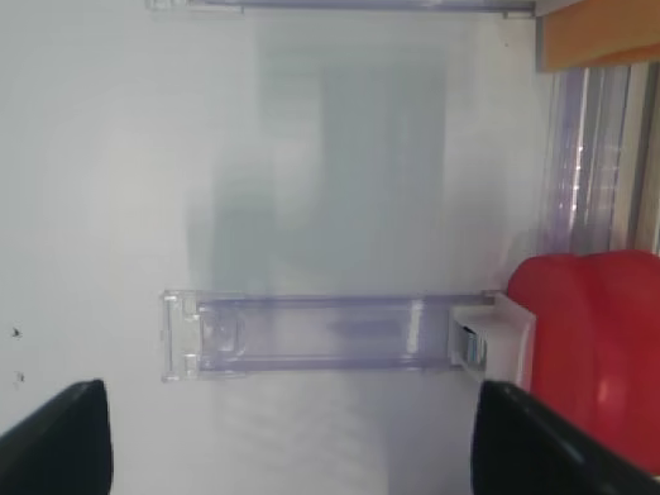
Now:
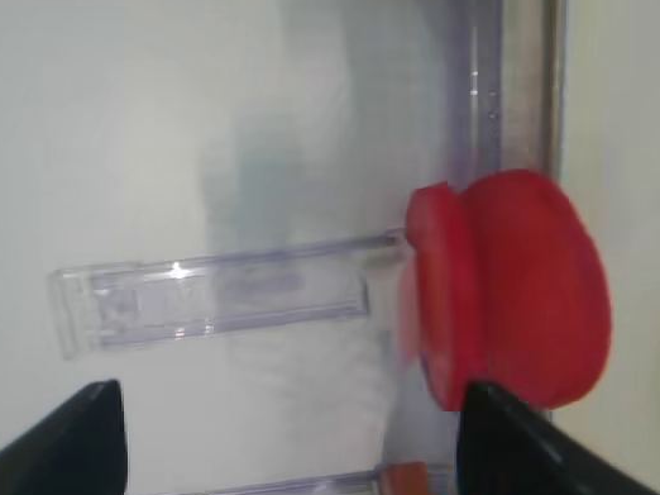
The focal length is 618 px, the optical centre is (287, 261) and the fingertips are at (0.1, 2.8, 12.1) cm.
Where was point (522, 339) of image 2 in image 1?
[652, 407]
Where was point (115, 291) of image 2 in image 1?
[219, 319]
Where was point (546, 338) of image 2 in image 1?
out of view
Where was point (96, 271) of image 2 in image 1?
[204, 297]
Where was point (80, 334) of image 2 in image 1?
[177, 357]
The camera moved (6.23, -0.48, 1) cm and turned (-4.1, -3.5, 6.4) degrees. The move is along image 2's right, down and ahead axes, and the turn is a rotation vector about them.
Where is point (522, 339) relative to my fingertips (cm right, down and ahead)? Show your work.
In image 1: (652, 407)
Lens distortion: small
With the camera's turn undone = (652, 407) rotated by (4.1, 3.5, -6.4) degrees = (712, 321)
Parallax in x = 712 - 522 = 190 px
Pixels from centre = 712 - 287 = 425 px
Depth = (focal length * move right - pixels from centre * move ahead) / parallax = (618 * 6.23 - 425 * 1) / 190 = (3850.14 - 425) / 190 = 3425.14 / 190 = 18.0 cm
Right of the camera = (x - centre x) * depth / focal length = (522 - 287) * 18.0 / 618 = 6.8 cm
Down from the camera = (y - centre y) * depth / focal length = (339 - 261) * 18.0 / 618 = 2.3 cm
From the fingertips = (right, down, depth) - fingertips = (6.8, 2.3, 18.0) - (0.1, 2.8, 12.1) = (6.7, -0.5, 5.9) cm
Would the fingertips close on that exact spot? no
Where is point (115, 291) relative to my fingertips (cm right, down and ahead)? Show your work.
In image 1: (219, 319)
Lens distortion: small
With the camera's turn undone = (219, 319) rotated by (4.1, 3.5, -6.4) degrees = (262, 280)
Parallax in x = 262 - 115 = 147 px
Pixels from centre = 262 - 287 = -25 px
Depth = (focal length * move right - pixels from centre * move ahead) / parallax = (618 * 6.23 - (-25) * 1) / 147 = (3850.14 - (-25)) / 147 = 3875.14 / 147 = 26.4 cm
Right of the camera = (x - centre x) * depth / focal length = (115 - 287) * 26.4 / 618 = -7.3 cm
Down from the camera = (y - centre y) * depth / focal length = (291 - 261) * 26.4 / 618 = 1.3 cm
From the fingertips = (right, down, depth) - fingertips = (-7.3, 1.3, 26.4) - (0.1, 2.8, 12.1) = (-7.4, -1.5, 14.3) cm
Would the fingertips close on that exact spot? no
